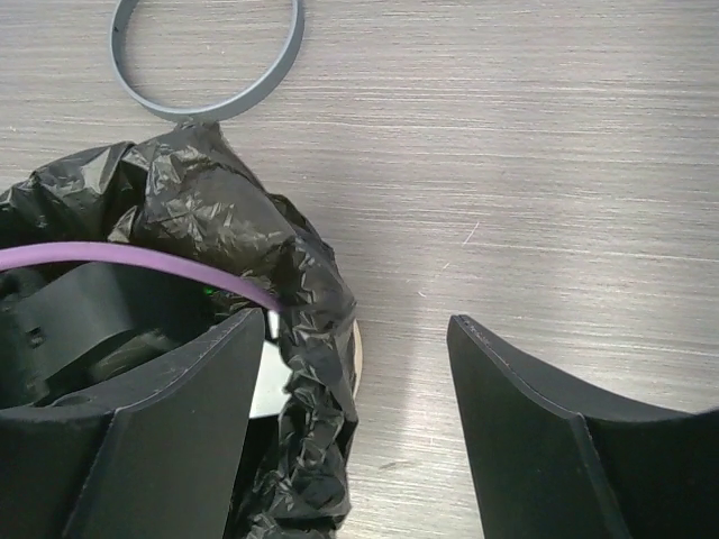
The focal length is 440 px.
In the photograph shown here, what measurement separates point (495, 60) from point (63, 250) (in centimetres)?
46.1

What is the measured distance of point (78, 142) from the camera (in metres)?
0.54

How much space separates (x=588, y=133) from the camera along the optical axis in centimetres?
45.4

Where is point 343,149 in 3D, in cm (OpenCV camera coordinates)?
(-2.0, -13.3, 49.0)

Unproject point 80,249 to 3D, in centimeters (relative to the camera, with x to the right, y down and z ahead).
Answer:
(-12.2, -0.8, 19.0)

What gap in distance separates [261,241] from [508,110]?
0.36 metres

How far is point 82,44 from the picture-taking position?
56.7 cm

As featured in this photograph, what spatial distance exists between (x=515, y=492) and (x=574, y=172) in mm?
434

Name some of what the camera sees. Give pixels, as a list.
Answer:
- grey ring [208, 112]

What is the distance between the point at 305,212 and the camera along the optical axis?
48.4cm

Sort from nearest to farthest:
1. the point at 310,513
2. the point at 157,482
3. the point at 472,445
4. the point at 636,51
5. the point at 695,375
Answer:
the point at 157,482 → the point at 472,445 → the point at 310,513 → the point at 695,375 → the point at 636,51

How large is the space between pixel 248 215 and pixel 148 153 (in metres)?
0.06

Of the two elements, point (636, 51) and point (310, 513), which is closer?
point (310, 513)

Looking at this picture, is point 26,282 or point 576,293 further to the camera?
point 576,293

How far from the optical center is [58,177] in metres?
0.23

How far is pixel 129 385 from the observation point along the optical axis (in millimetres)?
83

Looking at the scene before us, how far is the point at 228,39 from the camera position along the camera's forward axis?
0.54 m

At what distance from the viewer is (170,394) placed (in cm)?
7.9
